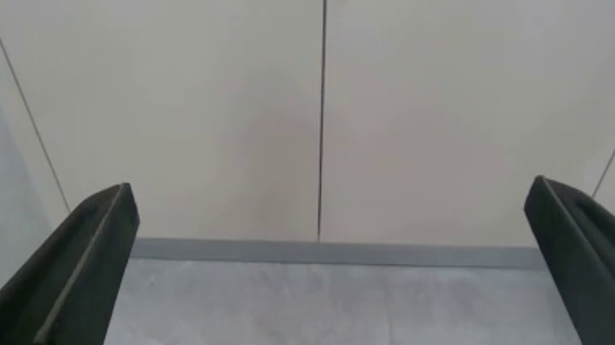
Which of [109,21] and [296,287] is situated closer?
[109,21]

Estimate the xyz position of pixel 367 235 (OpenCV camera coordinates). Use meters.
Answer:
(0.101, 0.109, 0.898)

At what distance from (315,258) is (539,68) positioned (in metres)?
0.524

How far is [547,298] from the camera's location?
0.957 meters

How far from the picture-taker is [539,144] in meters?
0.767

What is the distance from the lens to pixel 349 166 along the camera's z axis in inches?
31.47

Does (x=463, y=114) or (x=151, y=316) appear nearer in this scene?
(x=463, y=114)

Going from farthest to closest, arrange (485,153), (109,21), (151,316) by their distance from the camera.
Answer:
(151,316), (485,153), (109,21)

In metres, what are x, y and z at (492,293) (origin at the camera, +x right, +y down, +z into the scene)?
(0.342, 0.226, 0.969)

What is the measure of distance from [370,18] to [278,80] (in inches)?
5.55

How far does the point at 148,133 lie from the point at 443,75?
415 mm

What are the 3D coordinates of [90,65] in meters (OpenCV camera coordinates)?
(-0.283, -0.138, 0.694)

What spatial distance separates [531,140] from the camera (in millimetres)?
761

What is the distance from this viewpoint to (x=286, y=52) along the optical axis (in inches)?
26.81

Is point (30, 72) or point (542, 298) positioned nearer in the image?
point (30, 72)

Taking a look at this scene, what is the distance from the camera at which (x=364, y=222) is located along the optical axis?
0.881 m

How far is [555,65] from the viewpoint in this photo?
68.6 cm

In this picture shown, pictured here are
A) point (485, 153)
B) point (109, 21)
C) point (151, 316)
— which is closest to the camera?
point (109, 21)

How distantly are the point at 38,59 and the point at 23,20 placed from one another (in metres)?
0.052

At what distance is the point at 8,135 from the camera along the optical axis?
2.460 ft

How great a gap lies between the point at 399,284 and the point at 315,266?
6.44 inches

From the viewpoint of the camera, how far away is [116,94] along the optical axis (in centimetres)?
72.3

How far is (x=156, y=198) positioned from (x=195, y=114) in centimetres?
18.5
